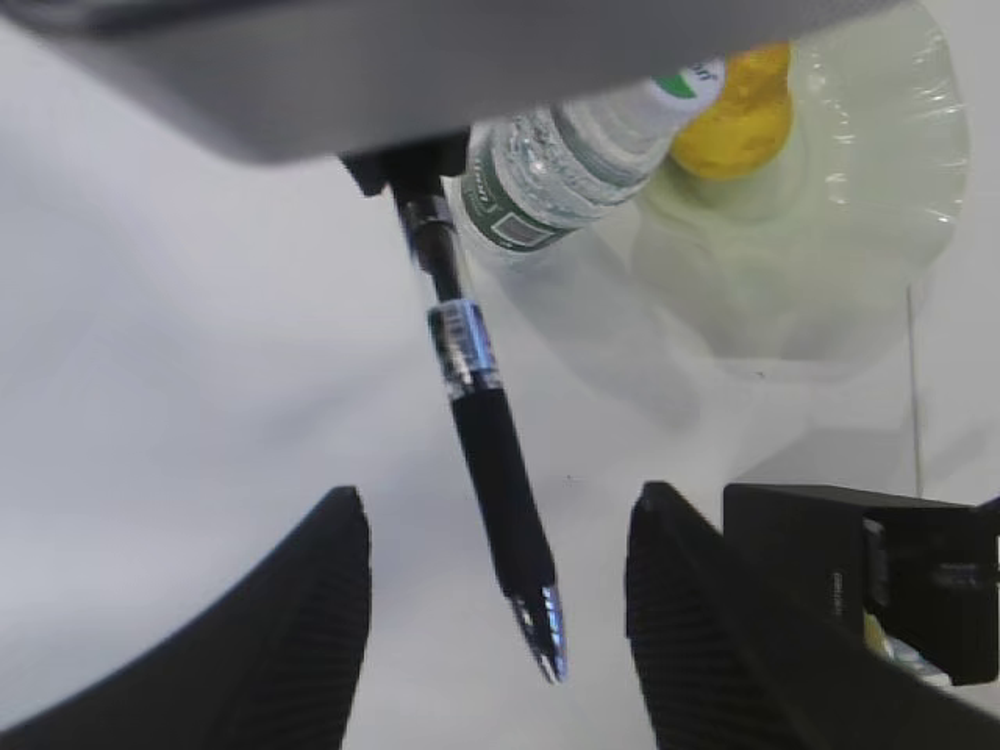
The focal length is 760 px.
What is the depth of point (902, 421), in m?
0.462
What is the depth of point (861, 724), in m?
0.061
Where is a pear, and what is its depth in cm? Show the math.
Position in the image: (738, 127)
Edge pixels: (706, 179), (790, 51)
Span in the image = √((790 − 706)² + (179 − 51)²) = 153 px
Actual span ≈ 7.3 cm
Depth = focal length × actual span ÷ span in the image = 760 × 7.3 ÷ 153 = 36.3 cm
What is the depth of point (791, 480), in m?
0.436
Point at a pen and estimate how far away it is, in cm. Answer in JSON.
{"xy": [485, 421], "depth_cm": 16.4}
